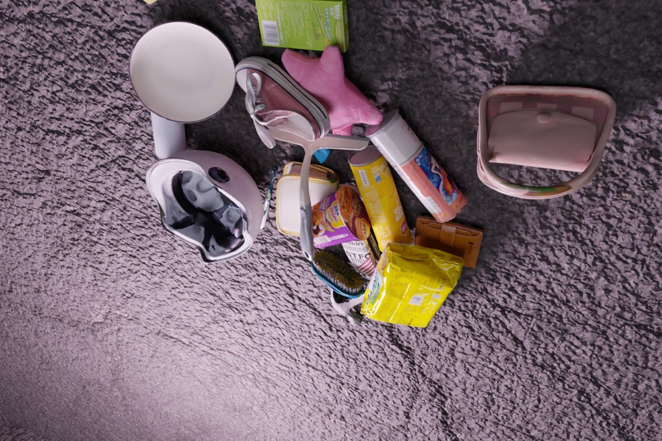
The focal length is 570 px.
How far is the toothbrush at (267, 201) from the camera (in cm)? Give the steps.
Edges: (275, 166), (260, 228)
Actual size across the view: about 13.8 cm
Size in pixels = sqrt((275 - 260)^2 + (228 - 166)^2) = 64 px
Distance from the camera = focal length * actual size / size in pixels = 570 * 13.8 / 64 = 122.9 cm
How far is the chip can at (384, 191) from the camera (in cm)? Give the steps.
Edges: (367, 146), (402, 243)
Actual size across the view: about 19.8 cm
Size in pixels = sqrt((402 - 367)^2 + (243 - 146)^2) = 103 px
Distance from the camera = focal length * actual size / size in pixels = 570 * 19.8 / 103 = 109.6 cm
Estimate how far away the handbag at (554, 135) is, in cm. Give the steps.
Edges: (477, 132), (610, 132)
Actual size across the view: about 19.2 cm
Size in pixels = 610 - 477 = 133 px
Distance from the camera = focal length * actual size / size in pixels = 570 * 19.2 / 133 = 82.3 cm
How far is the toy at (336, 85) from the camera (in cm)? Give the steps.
Edges: (290, 49), (348, 135)
Actual size across the view: about 18.1 cm
Size in pixels = sqrt((348 - 290)^2 + (135 - 49)^2) = 104 px
Distance from the camera = focal length * actual size / size in pixels = 570 * 18.1 / 104 = 99.2 cm
